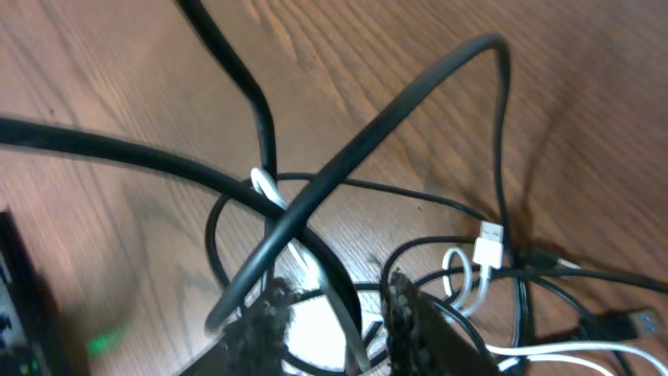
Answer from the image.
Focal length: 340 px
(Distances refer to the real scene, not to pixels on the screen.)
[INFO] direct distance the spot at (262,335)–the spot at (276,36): 0.304 m
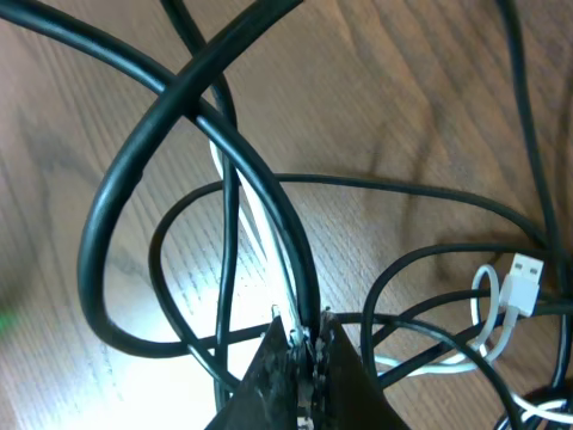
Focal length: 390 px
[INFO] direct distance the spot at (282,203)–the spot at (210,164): 0.175 m
